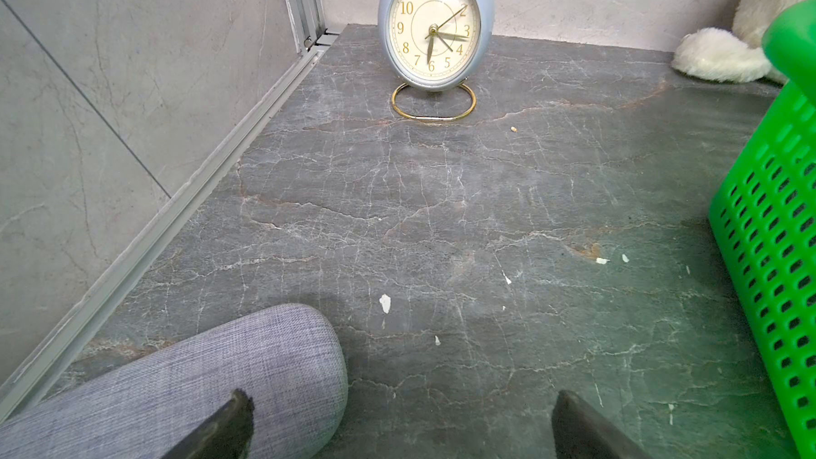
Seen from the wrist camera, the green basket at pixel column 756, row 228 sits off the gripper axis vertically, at 0.03 m up.
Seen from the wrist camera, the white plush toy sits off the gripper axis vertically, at 0.10 m up.
